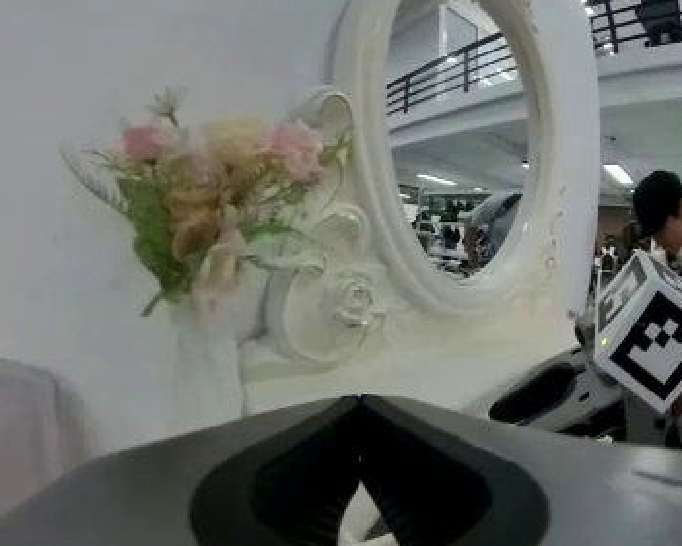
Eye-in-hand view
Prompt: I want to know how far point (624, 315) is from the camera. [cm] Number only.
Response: 13.4

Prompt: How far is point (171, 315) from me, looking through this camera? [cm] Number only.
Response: 21.6

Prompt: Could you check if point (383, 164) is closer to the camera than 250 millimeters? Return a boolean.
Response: false

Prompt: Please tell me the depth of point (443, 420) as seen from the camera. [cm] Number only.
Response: 8.3

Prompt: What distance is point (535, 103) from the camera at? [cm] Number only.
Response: 51.3

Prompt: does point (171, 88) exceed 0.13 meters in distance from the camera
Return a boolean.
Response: true

